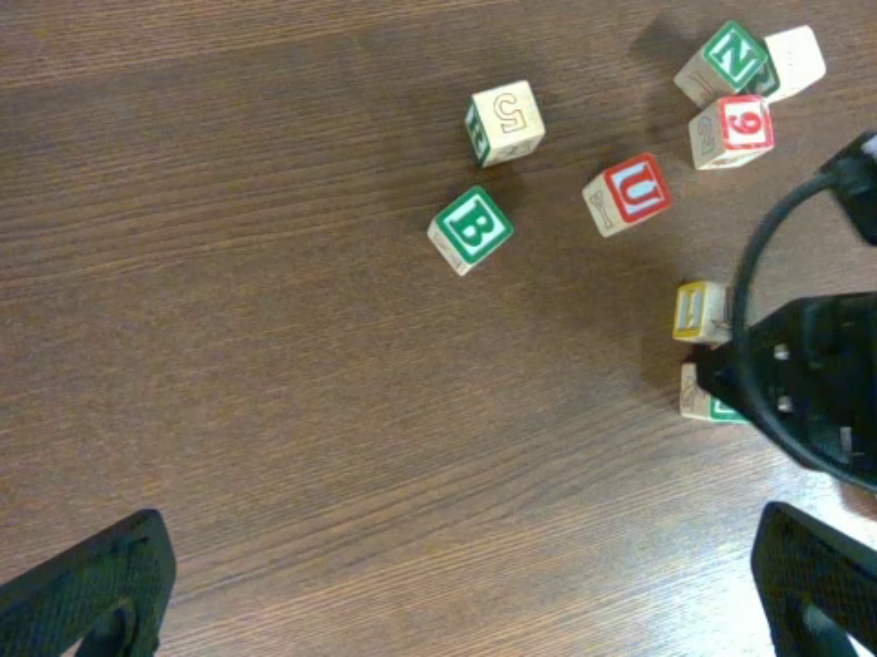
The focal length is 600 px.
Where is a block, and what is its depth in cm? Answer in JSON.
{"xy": [505, 121], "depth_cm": 29.7}
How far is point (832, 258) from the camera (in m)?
0.356
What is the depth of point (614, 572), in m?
0.319
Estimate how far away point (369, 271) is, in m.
0.312
